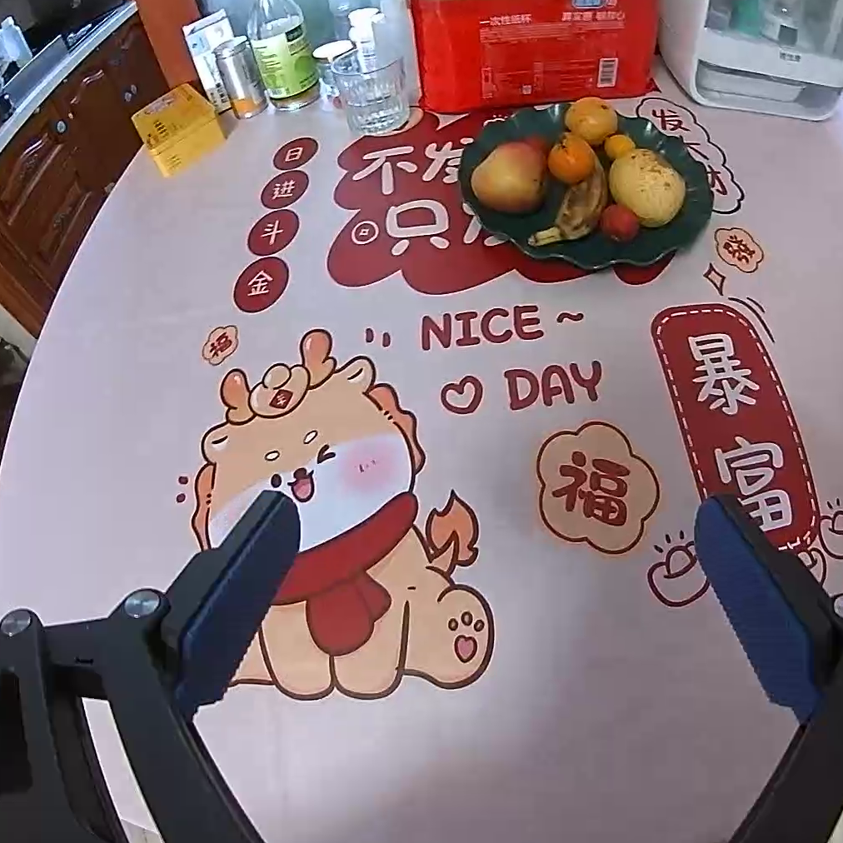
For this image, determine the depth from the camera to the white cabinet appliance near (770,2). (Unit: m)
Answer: Looks like 0.432 m.
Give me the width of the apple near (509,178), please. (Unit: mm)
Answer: Best guess: 63 mm.
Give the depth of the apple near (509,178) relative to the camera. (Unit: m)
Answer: 0.400 m or so.
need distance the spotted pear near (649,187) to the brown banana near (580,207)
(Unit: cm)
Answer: My estimate is 6.2 cm.
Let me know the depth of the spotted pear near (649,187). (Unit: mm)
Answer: Approximately 395 mm.
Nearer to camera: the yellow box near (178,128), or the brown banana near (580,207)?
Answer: Pretty sure it's the brown banana.
